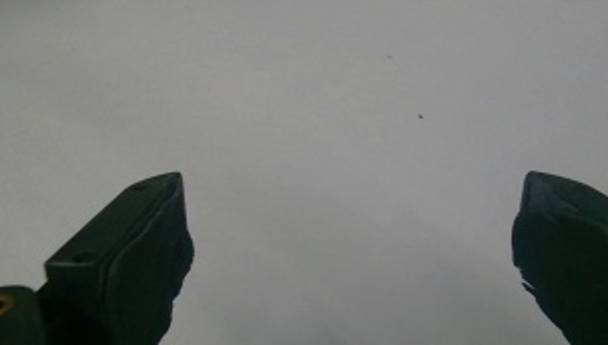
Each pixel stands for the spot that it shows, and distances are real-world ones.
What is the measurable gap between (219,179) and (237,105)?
0.160ft

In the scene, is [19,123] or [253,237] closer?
[253,237]

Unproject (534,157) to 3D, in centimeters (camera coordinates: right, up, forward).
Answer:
(10.5, 0.7, 19.5)

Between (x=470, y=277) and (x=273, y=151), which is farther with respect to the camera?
(x=273, y=151)

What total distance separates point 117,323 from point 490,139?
0.600 feet

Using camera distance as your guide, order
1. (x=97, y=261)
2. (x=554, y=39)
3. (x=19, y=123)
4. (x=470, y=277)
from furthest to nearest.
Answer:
(x=554, y=39), (x=19, y=123), (x=470, y=277), (x=97, y=261)

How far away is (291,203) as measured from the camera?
17.8 centimetres

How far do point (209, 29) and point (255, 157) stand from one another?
114mm

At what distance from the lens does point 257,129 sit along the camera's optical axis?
20.7 cm

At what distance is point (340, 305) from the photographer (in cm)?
15.0

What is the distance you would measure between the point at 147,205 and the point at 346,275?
0.309ft

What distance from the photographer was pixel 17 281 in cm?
15.6

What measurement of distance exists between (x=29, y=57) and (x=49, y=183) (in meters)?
0.105

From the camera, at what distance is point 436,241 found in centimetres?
16.6

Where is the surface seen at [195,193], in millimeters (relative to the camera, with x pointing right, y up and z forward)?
(-45, -9, 182)

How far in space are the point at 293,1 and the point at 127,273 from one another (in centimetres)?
25.7

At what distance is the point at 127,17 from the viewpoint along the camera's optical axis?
10.85 inches

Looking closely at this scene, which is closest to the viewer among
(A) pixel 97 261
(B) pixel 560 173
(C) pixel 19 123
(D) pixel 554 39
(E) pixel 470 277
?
(A) pixel 97 261

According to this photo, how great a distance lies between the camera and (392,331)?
0.472 feet

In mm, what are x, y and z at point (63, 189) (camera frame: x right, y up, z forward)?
(-101, -7, 183)

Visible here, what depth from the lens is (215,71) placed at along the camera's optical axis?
23.8cm

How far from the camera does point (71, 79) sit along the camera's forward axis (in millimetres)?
233

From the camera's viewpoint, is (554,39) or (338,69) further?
(554,39)
